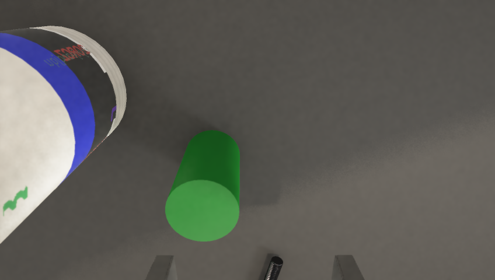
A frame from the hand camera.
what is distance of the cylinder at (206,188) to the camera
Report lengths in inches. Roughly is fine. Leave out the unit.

5

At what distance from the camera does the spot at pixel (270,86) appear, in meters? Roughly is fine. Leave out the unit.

0.17

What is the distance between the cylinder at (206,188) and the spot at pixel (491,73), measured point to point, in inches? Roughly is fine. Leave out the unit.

6

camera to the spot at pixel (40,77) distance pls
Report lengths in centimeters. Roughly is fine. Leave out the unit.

11

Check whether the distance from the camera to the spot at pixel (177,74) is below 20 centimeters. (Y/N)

Y.

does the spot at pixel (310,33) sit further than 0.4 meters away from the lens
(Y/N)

N.

